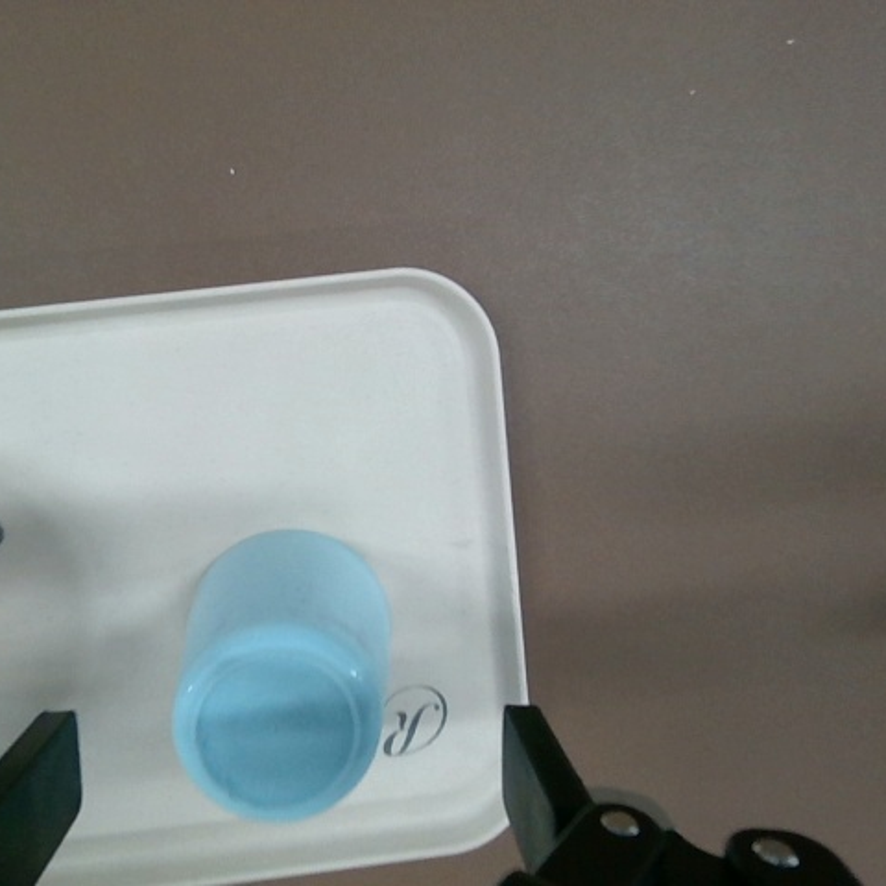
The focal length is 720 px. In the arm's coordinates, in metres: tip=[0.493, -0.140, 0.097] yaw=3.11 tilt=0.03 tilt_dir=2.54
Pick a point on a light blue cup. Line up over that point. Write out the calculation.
Light blue cup: at (279, 706)
Where the gripper would land: (297, 687)
Offset right in the picture ≈ -0.005 m
Offset up in the picture ≈ -0.005 m
Picture right, in the arm's axes = (cos(yaw), sin(yaw)) = (cos(3.11), sin(3.11)) = (-1.000, 0.032)
Picture up, in the arm's axes = (-sin(yaw), cos(yaw)) = (-0.032, -1.000)
Move = offset right · picture right + offset up · picture up = -0.005 · (-1.000, 0.032) + (-0.005) · (-0.032, -1.000) = (0.005, 0.005) m
Goal = tip + move = (0.493, -0.140) + (0.005, 0.005) = (0.498, -0.135) m
Length of the move = √(0.005² + 0.005²) = 0.007 m
Lined up already (within 0.02 m)? 0.007 < 0.02, so yes
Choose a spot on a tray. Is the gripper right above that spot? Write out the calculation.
Tray: at (95, 443)
Where the gripper would land: (297, 687)
Offset right in the picture ≈ -0.075 m
Offset up in the picture ≈ 0.056 m
Picture right, in the arm's axes = (cos(yaw), sin(yaw)) = (cos(3.11), sin(3.11)) = (-1.000, 0.032)
Picture up, in the arm's axes = (-sin(yaw), cos(yaw)) = (-0.032, -1.000)
Move = offset right · picture right + offset up · picture up = -0.075 · (-1.000, 0.032) + 0.056 · (-0.032, -1.000) = (0.073, -0.058) m
Goal = tip + move = (0.493, -0.140) + (0.073, -0.058) = (0.566, -0.198) m
Length of the move = √(0.073² + (-0.058)²) = 0.093 m
Lined up (within 0.02 m)? 0.093 ≥ 0.02, so no
